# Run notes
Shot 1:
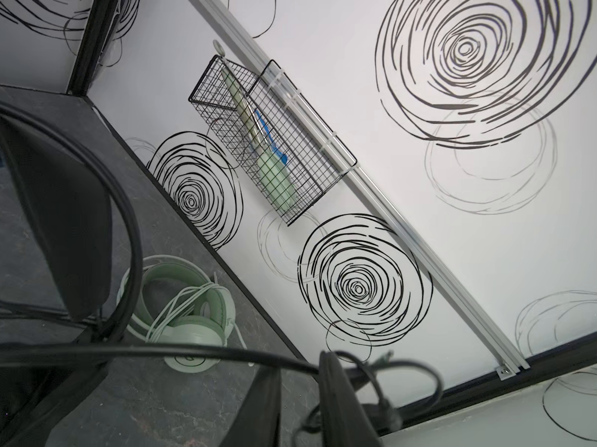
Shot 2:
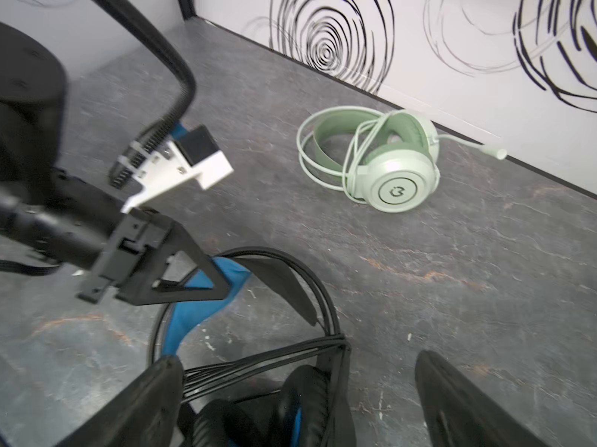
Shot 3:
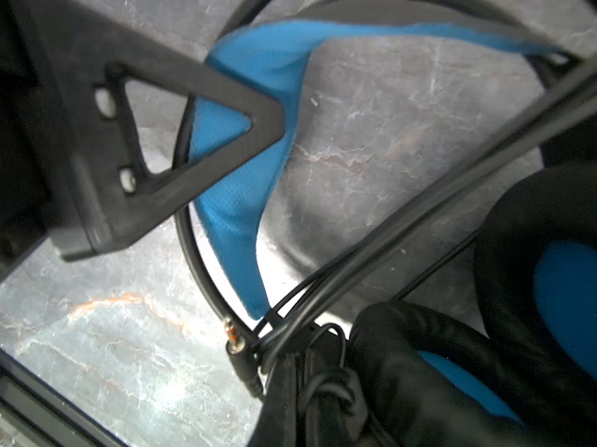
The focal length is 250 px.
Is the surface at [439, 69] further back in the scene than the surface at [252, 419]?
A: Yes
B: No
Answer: B
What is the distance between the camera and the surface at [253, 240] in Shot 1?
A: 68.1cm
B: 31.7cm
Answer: A
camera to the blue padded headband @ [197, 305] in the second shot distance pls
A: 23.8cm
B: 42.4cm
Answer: A
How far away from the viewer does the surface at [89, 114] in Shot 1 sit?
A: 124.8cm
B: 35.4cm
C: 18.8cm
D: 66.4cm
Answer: D
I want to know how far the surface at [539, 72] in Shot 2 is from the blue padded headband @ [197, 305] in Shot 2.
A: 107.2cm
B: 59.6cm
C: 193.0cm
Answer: B
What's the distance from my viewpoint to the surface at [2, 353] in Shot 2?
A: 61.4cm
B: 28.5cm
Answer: B
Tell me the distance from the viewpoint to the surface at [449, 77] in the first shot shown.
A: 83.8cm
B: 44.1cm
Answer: B
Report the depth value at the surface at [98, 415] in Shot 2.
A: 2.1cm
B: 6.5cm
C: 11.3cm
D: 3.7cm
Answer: B
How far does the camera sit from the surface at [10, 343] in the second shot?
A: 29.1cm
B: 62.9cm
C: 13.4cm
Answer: A
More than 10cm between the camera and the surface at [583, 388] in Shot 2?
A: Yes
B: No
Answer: A
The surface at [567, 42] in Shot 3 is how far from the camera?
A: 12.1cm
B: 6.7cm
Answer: A
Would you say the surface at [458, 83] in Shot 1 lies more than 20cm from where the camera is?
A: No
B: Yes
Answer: B
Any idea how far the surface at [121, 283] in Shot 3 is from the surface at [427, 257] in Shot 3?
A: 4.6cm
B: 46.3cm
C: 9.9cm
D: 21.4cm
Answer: D
